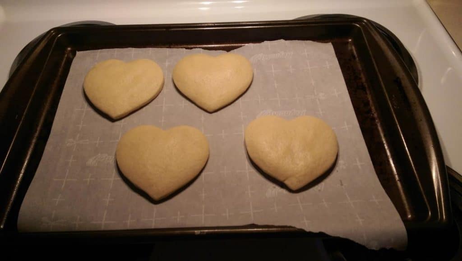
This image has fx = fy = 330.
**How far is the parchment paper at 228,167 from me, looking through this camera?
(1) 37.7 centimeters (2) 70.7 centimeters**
(1) 37.7 centimeters

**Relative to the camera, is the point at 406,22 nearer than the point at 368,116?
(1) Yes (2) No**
(2) No

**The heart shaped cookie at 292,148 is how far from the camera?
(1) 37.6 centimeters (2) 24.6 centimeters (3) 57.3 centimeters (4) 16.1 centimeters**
(1) 37.6 centimeters

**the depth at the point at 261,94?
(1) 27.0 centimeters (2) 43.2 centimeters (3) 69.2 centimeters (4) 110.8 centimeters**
(2) 43.2 centimeters

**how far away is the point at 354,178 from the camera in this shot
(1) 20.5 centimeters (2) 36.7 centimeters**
(2) 36.7 centimeters

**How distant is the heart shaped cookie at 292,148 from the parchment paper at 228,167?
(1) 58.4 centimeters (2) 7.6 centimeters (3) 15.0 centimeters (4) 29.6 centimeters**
(2) 7.6 centimeters

